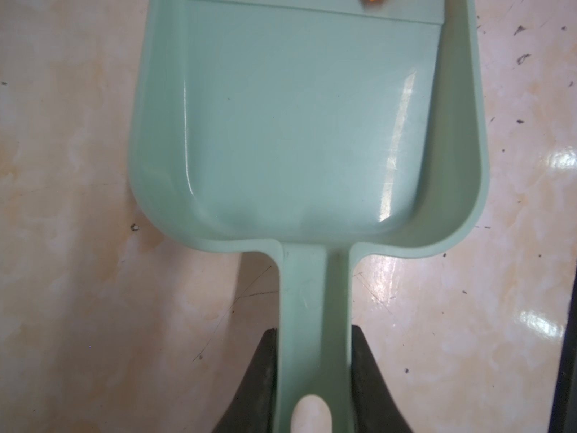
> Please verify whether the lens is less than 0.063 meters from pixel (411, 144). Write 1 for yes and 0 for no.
0
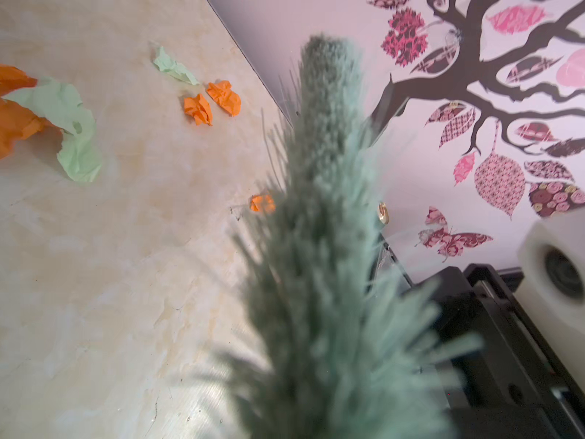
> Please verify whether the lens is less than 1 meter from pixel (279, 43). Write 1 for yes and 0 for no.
1
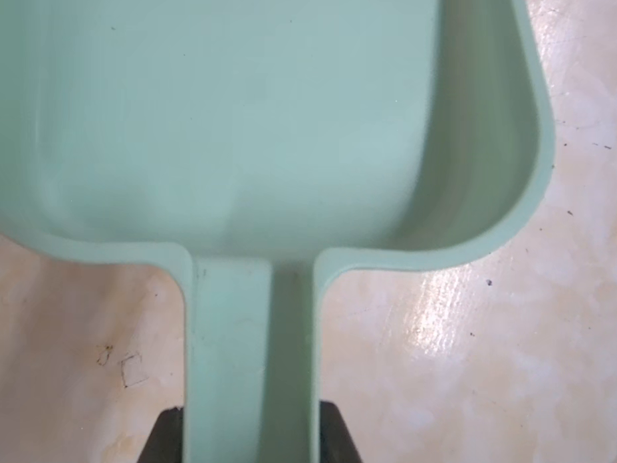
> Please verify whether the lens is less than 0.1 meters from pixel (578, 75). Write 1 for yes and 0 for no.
0
